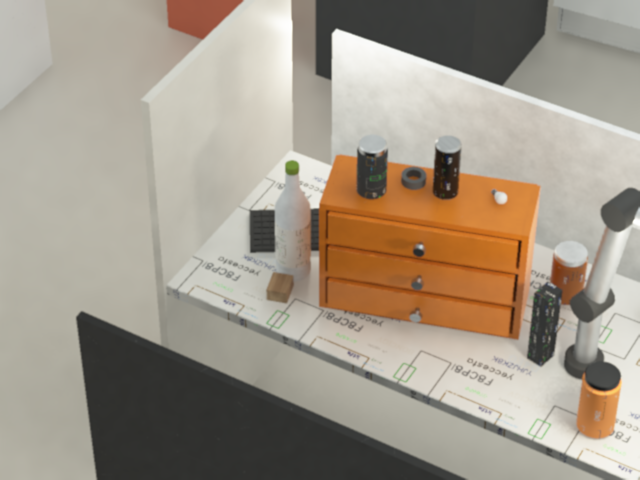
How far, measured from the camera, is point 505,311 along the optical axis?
3813mm

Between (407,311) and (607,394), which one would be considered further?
(407,311)

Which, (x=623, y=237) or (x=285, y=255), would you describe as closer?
(x=623, y=237)

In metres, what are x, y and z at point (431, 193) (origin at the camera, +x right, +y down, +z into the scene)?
(0.228, -0.095, 3.769)

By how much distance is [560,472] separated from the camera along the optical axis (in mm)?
4422

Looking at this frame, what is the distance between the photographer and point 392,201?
3.751 metres

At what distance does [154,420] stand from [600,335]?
3.121ft

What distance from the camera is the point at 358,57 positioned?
436.0cm

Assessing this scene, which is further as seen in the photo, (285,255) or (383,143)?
(285,255)

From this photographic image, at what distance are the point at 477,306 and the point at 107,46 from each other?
2.204 m

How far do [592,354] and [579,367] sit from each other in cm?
3.8

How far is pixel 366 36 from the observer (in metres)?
5.345

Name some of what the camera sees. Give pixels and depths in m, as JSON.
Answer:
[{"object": "jar", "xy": [372, 167], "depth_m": 3.689}]

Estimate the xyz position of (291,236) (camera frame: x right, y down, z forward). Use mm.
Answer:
(-60, -7, 3914)

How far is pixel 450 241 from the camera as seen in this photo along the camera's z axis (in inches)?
146.32

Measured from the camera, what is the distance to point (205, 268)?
403.4cm

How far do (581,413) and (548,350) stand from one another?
0.650ft

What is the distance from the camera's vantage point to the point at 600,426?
3645 millimetres
